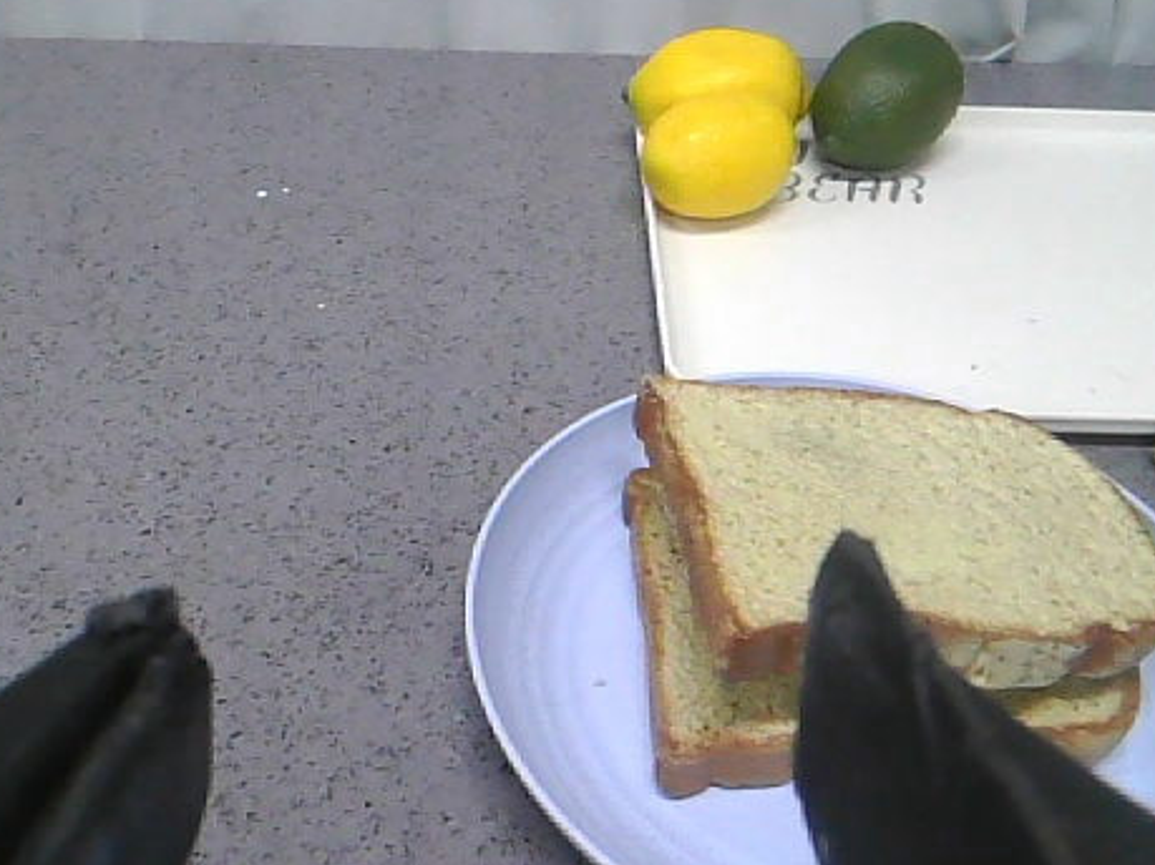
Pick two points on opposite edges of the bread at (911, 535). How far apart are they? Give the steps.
Actual span ≈ 14.1 cm
Edge pixels: (679, 528), (1154, 543)
Span in pixels = √((1154 - 679)² + (543 - 528)²) = 475 px
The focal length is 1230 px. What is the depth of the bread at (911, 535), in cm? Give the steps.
Depth = focal length × actual span / span in pixels = 1230 × 14.1 / 475 = 36.5 cm
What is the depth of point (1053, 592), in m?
0.331
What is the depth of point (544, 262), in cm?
55.8
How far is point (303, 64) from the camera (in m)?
0.721
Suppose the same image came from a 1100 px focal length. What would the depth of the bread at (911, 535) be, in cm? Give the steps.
Depth = focal length × actual span / span in pixels = 1100 × 14.1 / 475 = 32.7 cm
